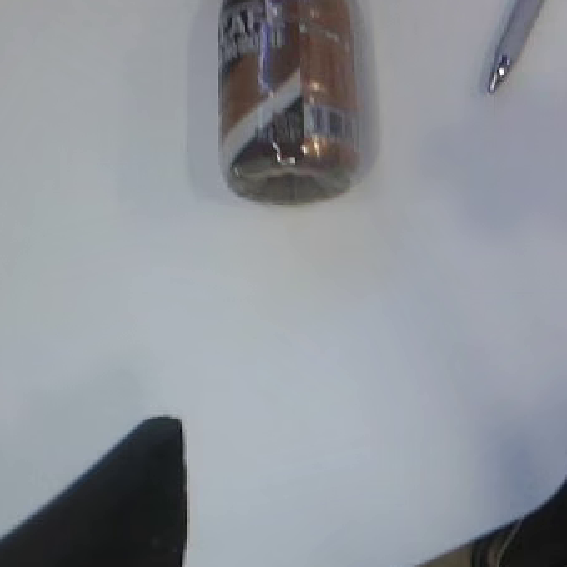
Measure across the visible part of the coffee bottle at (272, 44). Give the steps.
Actual size ≈ 5.6 cm
Edges: (220, 44), (352, 44)
Size in the image = 352 - 220 = 132 px
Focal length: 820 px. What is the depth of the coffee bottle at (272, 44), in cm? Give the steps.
Depth = focal length * actual size / size in the image = 820 * 5.6 / 132 = 34.8 cm
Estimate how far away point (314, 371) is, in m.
0.367
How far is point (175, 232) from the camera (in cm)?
38.0
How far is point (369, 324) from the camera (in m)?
0.368
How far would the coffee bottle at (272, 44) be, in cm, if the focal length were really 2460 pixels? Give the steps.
Depth = focal length * actual size / size in the image = 2460 * 5.6 / 132 = 104.4 cm
